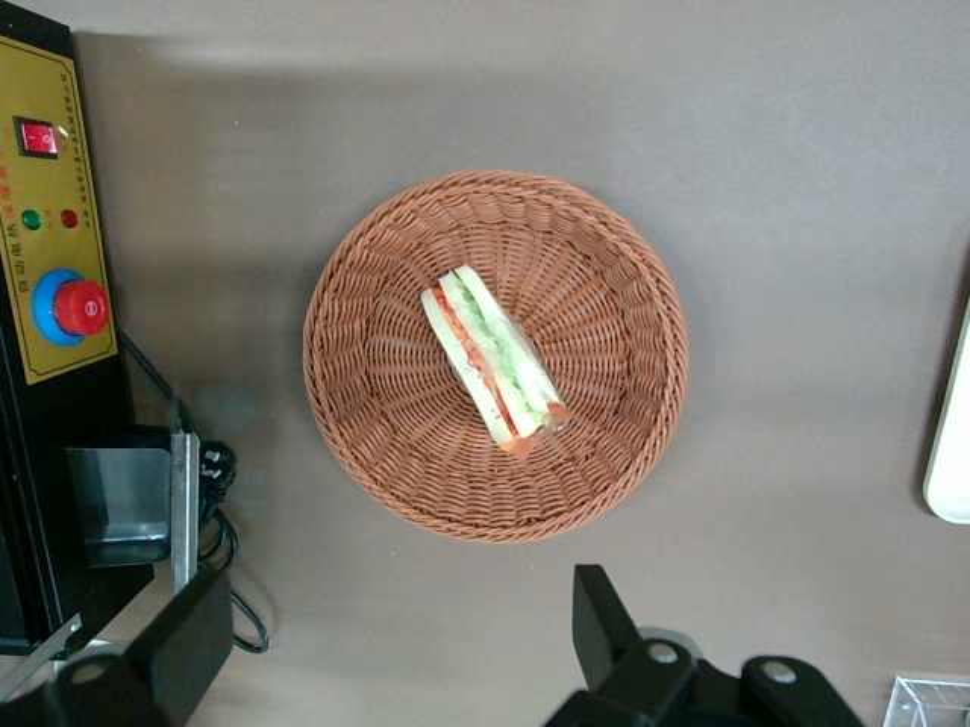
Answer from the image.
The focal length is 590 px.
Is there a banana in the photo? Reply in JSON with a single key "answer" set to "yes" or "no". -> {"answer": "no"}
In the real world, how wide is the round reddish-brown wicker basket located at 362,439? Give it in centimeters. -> 29.2
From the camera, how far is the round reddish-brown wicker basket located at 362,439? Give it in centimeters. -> 49.2
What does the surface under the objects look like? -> It is a plain, smooth grey surface.
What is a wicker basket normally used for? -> It is normally used for holding or serving things such as bread or fruit.
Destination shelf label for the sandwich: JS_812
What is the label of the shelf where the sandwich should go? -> The sandwich should go to the shelf labelled JS_812.
